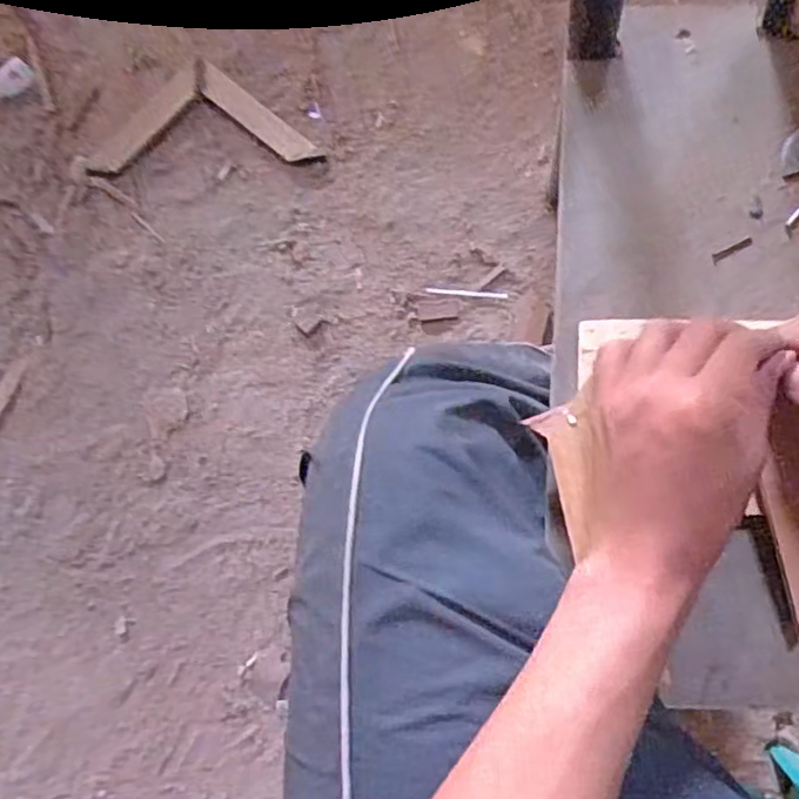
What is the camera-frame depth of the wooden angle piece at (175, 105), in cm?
88.5
